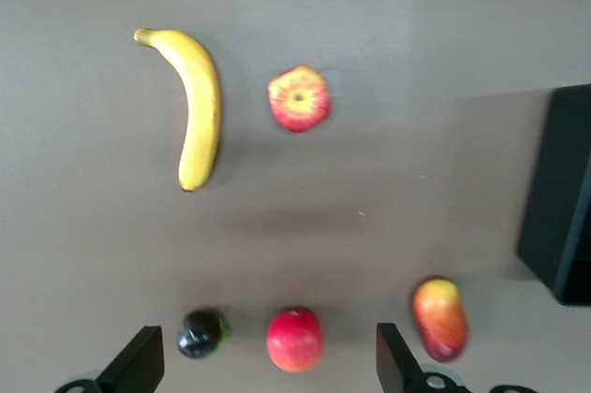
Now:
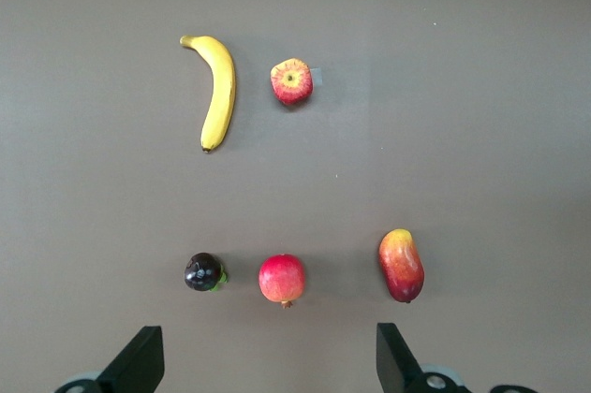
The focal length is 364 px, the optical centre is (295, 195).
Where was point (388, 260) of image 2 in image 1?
[426, 321]
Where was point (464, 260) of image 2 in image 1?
[516, 306]
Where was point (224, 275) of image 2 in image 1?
[224, 332]
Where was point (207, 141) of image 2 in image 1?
[188, 182]
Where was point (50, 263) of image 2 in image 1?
[13, 322]
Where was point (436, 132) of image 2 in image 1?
[497, 154]
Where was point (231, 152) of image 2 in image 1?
[222, 188]
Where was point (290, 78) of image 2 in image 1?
[299, 98]
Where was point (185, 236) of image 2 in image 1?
[173, 288]
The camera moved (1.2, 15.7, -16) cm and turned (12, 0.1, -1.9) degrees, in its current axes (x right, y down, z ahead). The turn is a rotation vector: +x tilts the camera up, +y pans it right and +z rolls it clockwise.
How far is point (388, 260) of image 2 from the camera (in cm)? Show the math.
In image 1: (426, 321)
Lens distortion: small
Without the rotation = (426, 321) rotated by (-12, -0.1, 1.9) degrees = (433, 419)
Disparity in y = 419 - 260 = 159 px
Pixels from centre = 419 - 195 = 224 px
Depth = (focal length * move down - pixels from centre * move ahead) / disparity = (364 * 15.7 - 224 * (-16)) / 159 = (5714.8 - (-3584)) / 159 = 9298.8 / 159 = 58.5 cm
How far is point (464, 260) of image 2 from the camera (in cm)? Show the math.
In image 1: (516, 306)
Lens distortion: small
Without the rotation = (516, 306) rotated by (-12, -0.1, 1.9) degrees = (531, 405)
Disparity in y = 405 - 260 = 145 px
Pixels from centre = 405 - 195 = 210 px
Depth = (focal length * move down - pixels from centre * move ahead) / disparity = (364 * 15.7 - 210 * (-16)) / 145 = (5714.8 - (-3360)) / 145 = 9074.8 / 145 = 62.6 cm
